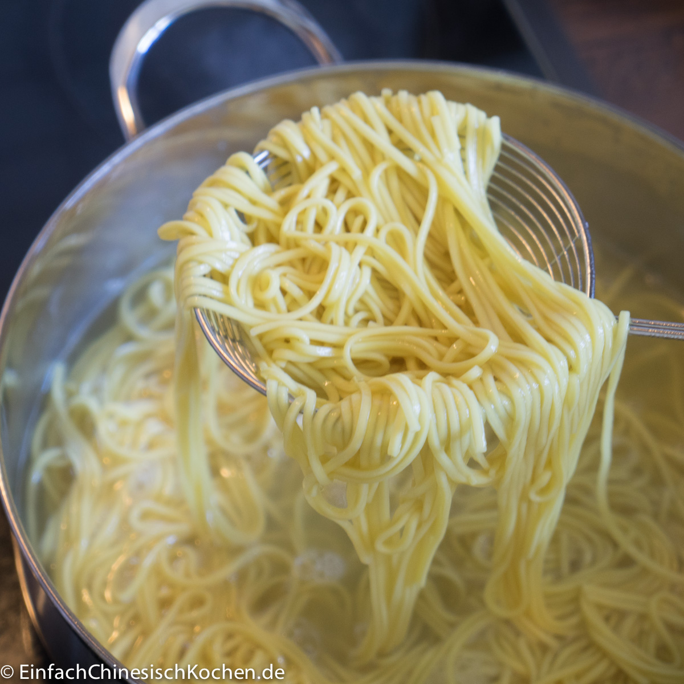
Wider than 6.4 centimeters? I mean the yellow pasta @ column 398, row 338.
yep
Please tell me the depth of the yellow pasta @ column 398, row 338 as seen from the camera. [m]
0.364 meters
